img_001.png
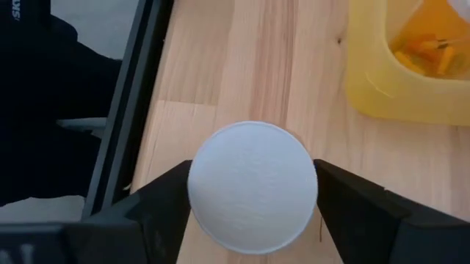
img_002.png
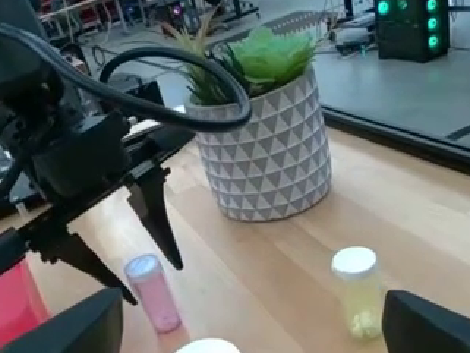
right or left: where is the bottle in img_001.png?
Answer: right
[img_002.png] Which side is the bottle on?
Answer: right
